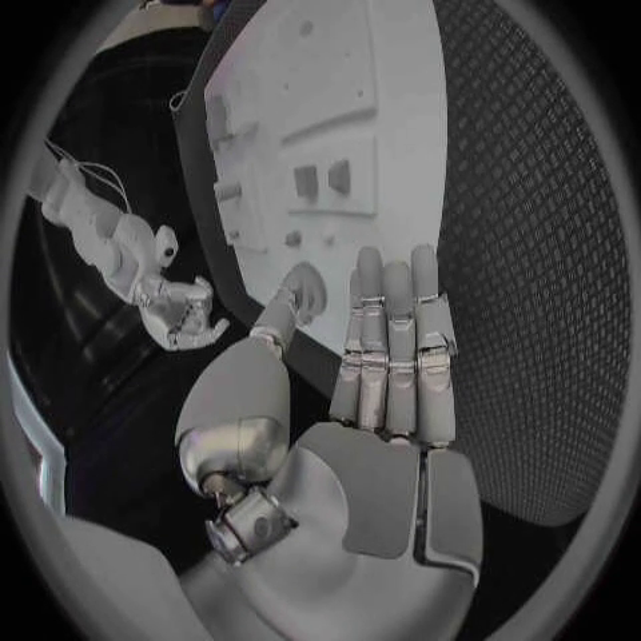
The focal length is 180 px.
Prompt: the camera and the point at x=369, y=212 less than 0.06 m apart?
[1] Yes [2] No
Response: 2

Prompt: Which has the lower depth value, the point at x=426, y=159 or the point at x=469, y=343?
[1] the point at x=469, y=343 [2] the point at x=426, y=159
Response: 2

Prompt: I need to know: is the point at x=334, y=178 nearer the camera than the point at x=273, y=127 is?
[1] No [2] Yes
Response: 2

